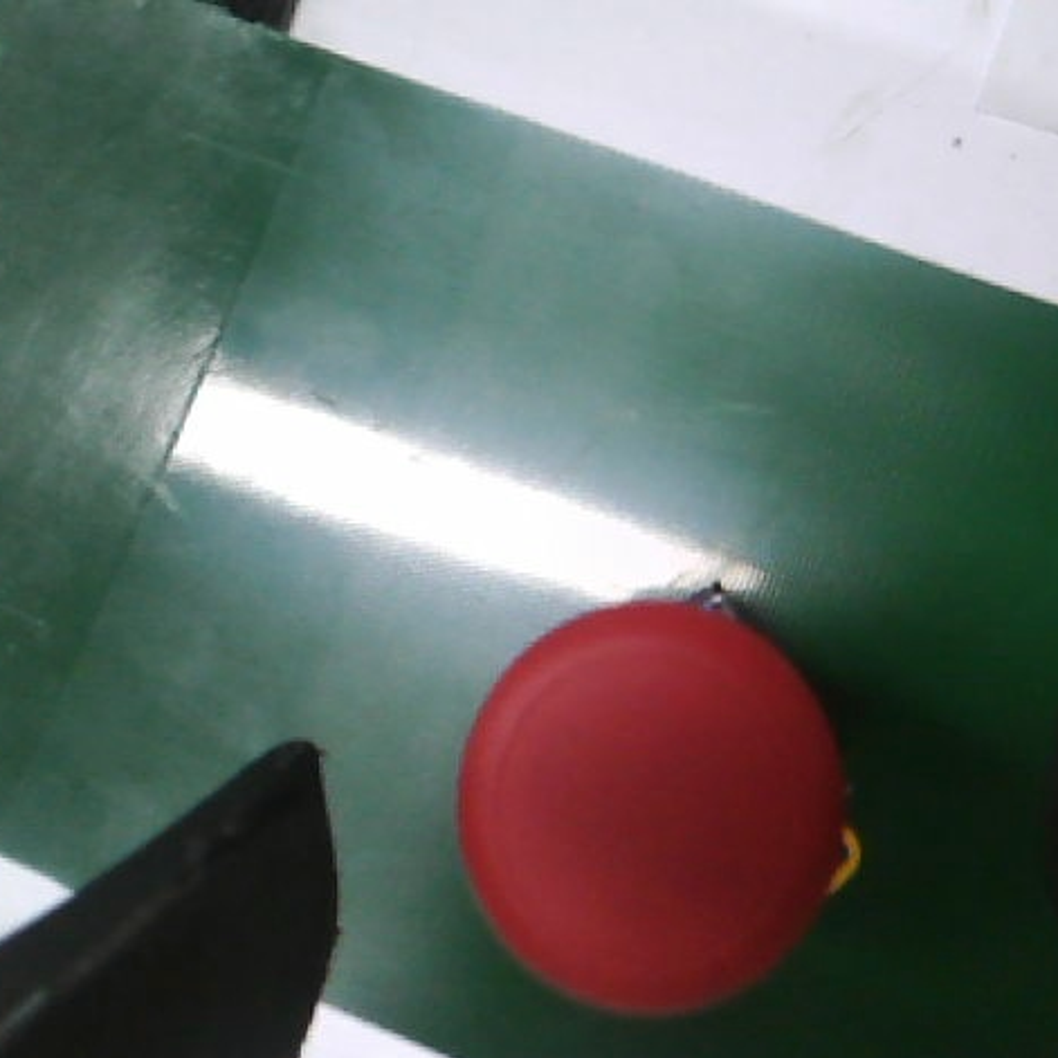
> Guess how far the red button @ (652, 780) is from the lens. Roughly is fine.
12 cm
> Could you tell me whether the red button @ (652, 780) would fit into a gap 8.8 cm wide?
yes
